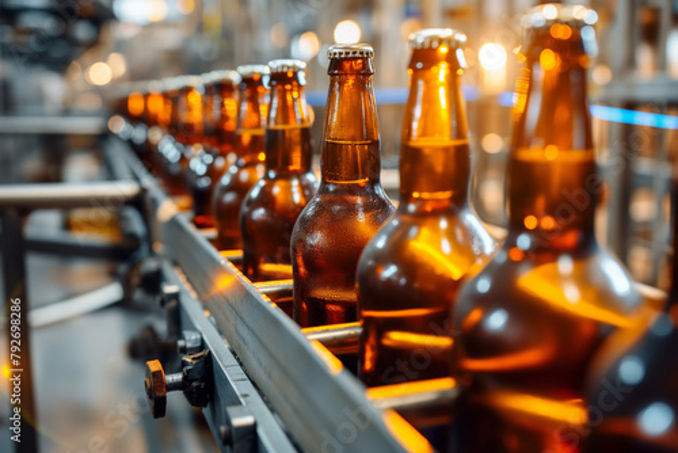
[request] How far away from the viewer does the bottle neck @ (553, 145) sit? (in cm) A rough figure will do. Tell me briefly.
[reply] Estimated at 44 cm.
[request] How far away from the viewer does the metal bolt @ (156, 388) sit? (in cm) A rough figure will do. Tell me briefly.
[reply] Estimated at 61 cm.
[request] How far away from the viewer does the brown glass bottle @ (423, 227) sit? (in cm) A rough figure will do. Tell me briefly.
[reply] Estimated at 51 cm.
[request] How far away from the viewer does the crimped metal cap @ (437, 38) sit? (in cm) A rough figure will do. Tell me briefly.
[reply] Estimated at 49 cm.
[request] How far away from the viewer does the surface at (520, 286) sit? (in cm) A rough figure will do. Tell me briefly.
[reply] Estimated at 44 cm.
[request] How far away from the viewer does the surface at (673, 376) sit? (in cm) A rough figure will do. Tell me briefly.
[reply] Estimated at 37 cm.
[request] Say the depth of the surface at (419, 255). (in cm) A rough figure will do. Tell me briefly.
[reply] The surface at (419, 255) sits about 50 cm away.
